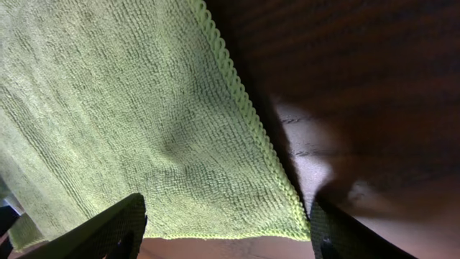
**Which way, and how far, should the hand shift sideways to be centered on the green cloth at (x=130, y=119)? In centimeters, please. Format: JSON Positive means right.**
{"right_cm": -4.7}

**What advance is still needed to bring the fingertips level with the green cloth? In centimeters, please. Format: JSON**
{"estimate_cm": 3.3}

